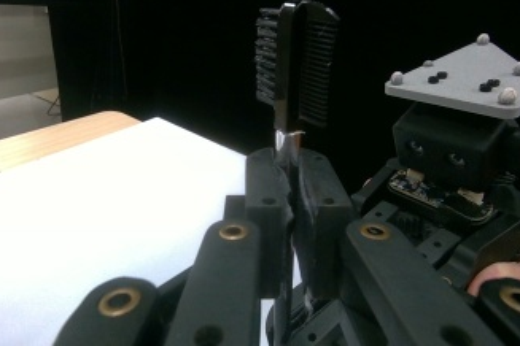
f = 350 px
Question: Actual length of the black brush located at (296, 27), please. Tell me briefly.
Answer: 3.3 cm.

